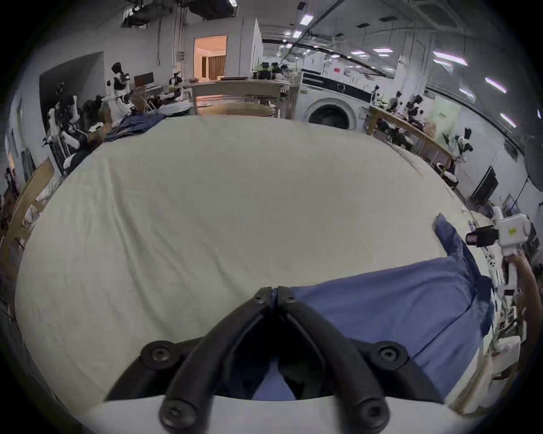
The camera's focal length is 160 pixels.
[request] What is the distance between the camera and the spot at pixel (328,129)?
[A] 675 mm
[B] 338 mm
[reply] A
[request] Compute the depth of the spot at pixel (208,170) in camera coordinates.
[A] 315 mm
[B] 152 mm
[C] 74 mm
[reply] A
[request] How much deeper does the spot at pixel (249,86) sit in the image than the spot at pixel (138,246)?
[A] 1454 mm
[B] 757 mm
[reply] B
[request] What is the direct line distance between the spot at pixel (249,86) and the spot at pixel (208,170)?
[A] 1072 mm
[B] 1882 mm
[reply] A
